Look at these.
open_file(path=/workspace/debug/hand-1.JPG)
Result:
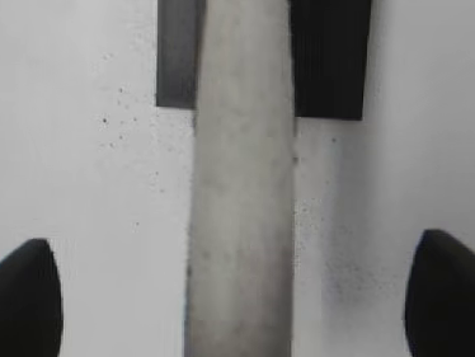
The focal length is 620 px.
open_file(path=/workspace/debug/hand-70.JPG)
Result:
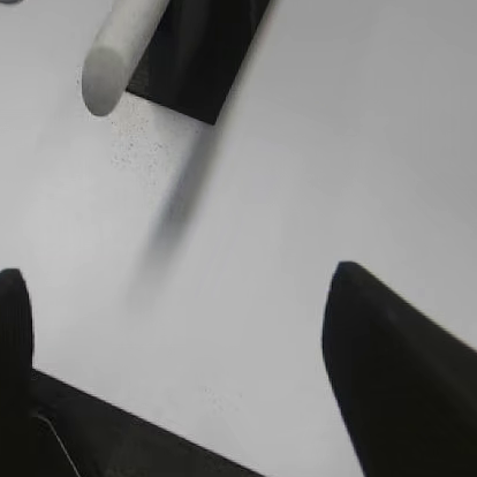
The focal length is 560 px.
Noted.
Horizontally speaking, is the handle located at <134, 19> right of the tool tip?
Nope
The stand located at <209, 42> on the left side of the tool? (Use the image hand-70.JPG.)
Nope
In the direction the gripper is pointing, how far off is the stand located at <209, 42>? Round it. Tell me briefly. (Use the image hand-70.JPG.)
30 cm more.
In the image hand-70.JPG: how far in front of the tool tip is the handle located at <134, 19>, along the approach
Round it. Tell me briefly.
Approx. 14 cm.
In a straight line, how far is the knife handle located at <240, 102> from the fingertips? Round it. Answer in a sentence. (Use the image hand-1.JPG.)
The knife handle located at <240, 102> is 4 cm away.
